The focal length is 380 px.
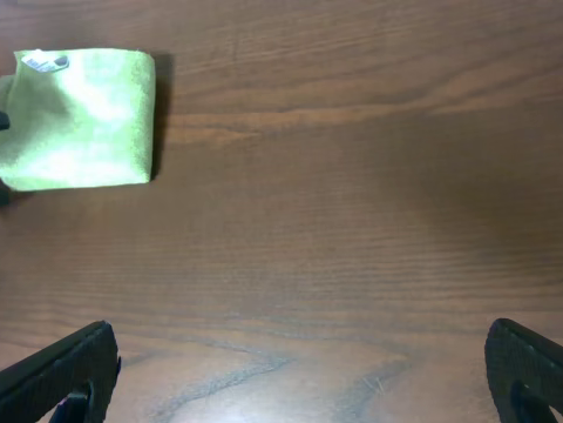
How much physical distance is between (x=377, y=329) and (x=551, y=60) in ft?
0.783

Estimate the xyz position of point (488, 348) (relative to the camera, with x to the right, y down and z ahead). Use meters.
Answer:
(0.051, 0.033, 0.091)

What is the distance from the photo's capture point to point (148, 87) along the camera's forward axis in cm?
34.9

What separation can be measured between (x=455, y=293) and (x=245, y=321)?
5.94 inches

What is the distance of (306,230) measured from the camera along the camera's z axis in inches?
11.54

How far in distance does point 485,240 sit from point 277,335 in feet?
0.526

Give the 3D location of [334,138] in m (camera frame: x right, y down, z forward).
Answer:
(0.044, -0.060, 0.309)

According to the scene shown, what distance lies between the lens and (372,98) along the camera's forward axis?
0.309 meters

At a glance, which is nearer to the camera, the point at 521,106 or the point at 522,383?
the point at 522,383

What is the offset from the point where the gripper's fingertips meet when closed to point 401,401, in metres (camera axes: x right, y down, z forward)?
(0.075, 0.088, 0.148)

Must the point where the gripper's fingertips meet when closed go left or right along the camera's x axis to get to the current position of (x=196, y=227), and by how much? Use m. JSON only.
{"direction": "left", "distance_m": 0.074}

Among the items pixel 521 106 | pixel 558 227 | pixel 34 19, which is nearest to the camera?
pixel 558 227

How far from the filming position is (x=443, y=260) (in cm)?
25.9

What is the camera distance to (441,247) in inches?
10.31

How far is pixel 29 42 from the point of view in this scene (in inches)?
17.95

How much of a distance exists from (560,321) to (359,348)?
127 mm

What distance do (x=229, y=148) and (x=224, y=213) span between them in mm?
59

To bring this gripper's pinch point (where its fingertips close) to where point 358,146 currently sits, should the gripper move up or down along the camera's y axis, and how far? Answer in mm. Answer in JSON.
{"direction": "up", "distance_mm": 86}

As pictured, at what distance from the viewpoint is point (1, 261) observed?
14.64 inches

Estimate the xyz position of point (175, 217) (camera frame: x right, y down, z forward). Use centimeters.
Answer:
(-9.1, 0.5, 33.0)

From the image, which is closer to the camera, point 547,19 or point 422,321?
point 422,321

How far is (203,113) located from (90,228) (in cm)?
14.7

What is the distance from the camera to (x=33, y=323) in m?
0.341

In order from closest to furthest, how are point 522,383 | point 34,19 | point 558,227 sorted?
1. point 522,383
2. point 558,227
3. point 34,19

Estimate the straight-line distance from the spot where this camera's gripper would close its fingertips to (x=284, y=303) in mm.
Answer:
191

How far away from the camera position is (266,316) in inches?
11.16

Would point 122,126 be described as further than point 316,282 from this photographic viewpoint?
Yes
